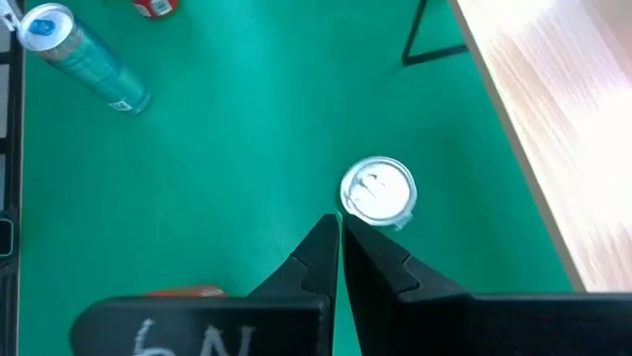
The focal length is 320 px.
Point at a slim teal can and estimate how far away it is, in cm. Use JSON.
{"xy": [53, 35], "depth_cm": 29.2}
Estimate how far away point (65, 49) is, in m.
0.30
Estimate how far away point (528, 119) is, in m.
0.22
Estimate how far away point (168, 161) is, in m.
0.39
